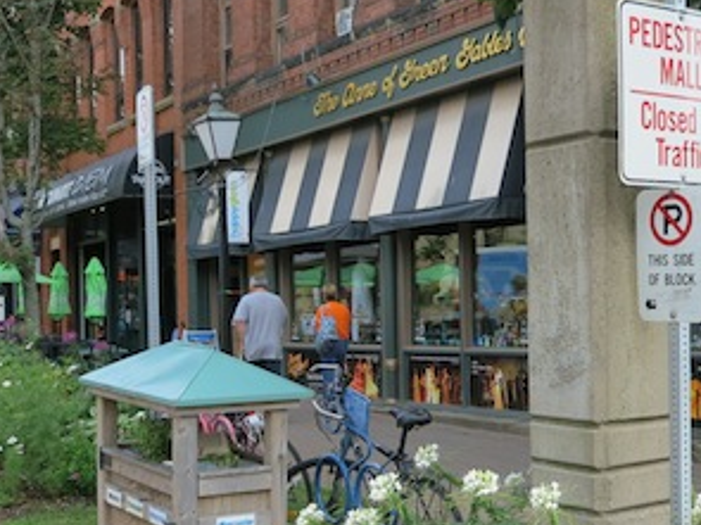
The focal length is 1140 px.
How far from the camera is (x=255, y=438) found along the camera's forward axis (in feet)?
25.9

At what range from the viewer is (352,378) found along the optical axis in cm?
1673

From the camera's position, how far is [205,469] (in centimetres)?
601

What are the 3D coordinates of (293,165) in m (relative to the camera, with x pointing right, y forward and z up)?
(-0.92, 18.68, 1.58)

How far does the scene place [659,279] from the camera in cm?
376

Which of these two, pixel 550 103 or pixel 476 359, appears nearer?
pixel 550 103

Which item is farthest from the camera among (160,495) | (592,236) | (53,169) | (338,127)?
(53,169)

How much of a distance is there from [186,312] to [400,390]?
776cm

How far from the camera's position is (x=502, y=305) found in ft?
46.3

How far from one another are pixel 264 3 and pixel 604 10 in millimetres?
16775

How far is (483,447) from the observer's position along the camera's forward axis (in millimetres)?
12212

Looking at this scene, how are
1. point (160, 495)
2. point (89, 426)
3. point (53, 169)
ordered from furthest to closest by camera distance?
point (53, 169) > point (89, 426) > point (160, 495)

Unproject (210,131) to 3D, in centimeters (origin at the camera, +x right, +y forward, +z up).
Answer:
(-151, 1248, 141)

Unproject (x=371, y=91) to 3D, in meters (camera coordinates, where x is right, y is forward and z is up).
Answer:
(0.31, 16.25, 2.42)

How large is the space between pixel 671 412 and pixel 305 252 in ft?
50.2

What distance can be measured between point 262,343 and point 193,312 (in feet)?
33.3

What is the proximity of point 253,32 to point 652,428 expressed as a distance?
17.1 meters

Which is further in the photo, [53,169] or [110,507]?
[53,169]

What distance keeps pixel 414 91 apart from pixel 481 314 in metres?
3.14

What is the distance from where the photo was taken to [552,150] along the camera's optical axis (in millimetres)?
4029

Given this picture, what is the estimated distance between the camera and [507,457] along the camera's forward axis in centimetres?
1147

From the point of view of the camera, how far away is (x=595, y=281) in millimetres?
3820

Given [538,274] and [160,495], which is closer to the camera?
[538,274]
